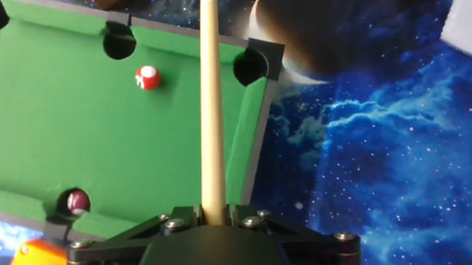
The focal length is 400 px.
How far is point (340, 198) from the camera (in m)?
0.445
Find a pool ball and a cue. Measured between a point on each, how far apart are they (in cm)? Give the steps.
Pool ball: pixel (147, 76), depth ≈ 39.9 cm
Cue: pixel (213, 191), depth ≈ 16.3 cm
Difference in the image plane ≈ 9.1 cm
Depth difference = 39.9 - 16.3 = 23.6 cm
Distance = √(difference in the image plane² + depth difference²) = √(9.1² + 23.6²) = 25.3 cm
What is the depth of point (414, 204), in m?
0.442
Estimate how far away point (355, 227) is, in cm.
44.0
